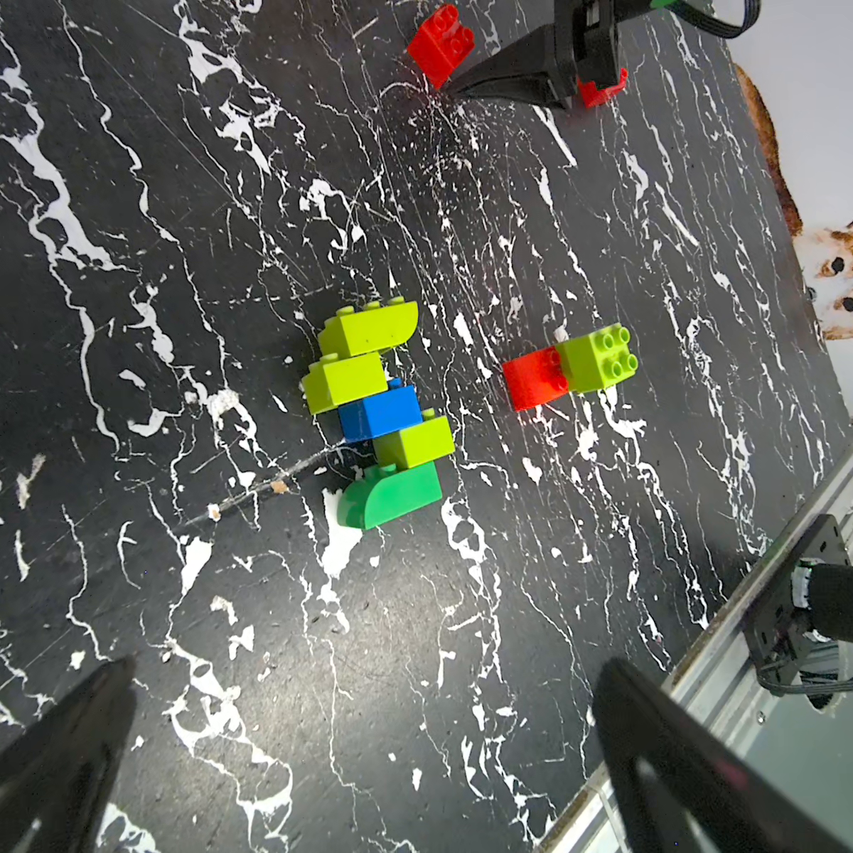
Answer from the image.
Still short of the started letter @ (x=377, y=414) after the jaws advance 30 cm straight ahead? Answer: no
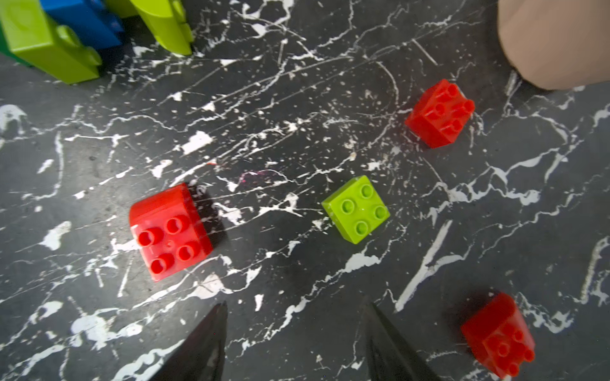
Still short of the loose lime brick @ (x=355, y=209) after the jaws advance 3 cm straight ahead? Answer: yes
